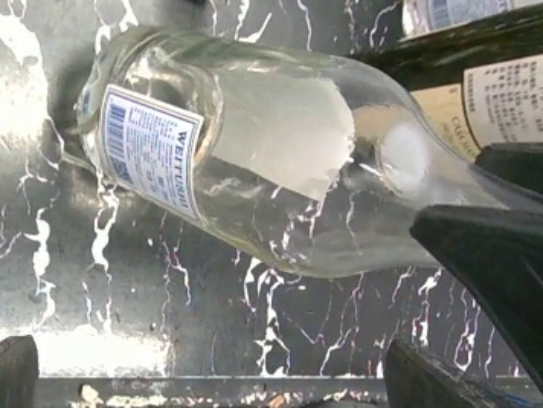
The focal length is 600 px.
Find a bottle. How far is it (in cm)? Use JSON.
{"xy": [298, 156], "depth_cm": 20.8}
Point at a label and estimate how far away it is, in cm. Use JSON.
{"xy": [148, 136], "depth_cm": 24.1}
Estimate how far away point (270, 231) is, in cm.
22.2
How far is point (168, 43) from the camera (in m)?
0.259
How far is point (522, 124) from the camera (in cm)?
27.0
